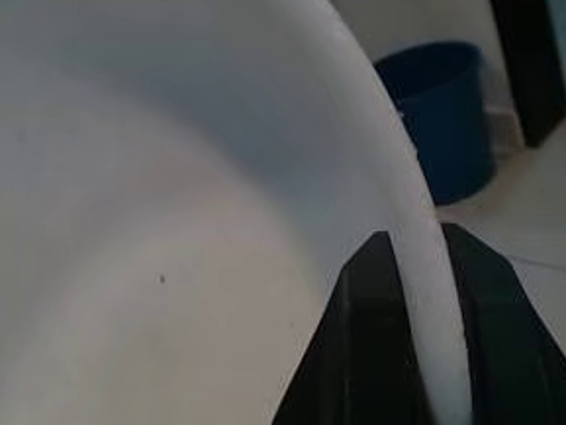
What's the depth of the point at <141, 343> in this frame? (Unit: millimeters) 138
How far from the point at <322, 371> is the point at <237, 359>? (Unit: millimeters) 53
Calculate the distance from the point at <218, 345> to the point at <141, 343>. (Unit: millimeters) 16
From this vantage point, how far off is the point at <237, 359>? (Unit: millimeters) 127
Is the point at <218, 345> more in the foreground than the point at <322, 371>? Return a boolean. false
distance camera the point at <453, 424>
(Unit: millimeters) 73
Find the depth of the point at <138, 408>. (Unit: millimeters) 137
